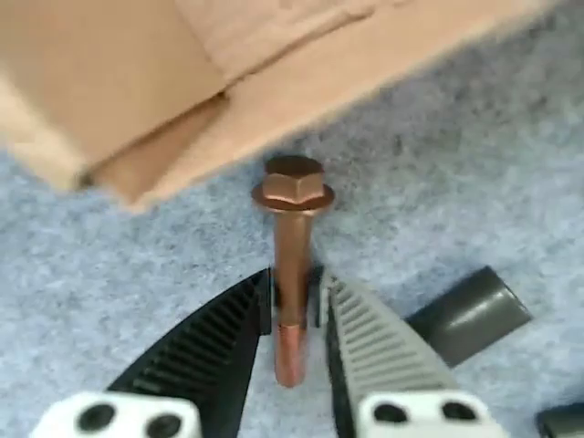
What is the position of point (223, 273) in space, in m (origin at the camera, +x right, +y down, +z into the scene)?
(-0.021, 0.017, 0.123)

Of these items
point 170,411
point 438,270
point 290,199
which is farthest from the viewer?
point 438,270

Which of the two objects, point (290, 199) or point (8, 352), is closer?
point (290, 199)

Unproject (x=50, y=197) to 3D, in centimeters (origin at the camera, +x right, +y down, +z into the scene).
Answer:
(-6.6, -0.6, 11.4)

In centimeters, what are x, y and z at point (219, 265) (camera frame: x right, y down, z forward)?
(-2.2, 1.4, 12.2)

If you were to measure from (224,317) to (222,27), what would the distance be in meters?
0.068

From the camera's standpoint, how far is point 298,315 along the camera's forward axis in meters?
0.118

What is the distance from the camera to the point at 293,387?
5.24 inches

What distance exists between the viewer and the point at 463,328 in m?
0.112

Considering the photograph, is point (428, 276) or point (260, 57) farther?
point (428, 276)

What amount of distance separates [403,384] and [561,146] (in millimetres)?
74

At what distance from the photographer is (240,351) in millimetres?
102

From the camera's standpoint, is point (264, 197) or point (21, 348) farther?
point (21, 348)

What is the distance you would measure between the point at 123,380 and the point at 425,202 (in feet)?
0.279

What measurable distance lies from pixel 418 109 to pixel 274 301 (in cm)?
6.6

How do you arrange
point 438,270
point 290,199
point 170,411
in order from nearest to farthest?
point 170,411 → point 290,199 → point 438,270

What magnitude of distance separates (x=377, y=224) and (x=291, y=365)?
0.165 feet

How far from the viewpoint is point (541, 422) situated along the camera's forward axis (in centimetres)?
13.7

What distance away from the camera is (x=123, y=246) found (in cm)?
12.0

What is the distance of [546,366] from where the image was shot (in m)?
0.134

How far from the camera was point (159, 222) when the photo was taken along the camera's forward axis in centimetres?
11.7

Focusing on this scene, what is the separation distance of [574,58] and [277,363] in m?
0.114

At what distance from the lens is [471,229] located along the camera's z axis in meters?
0.116
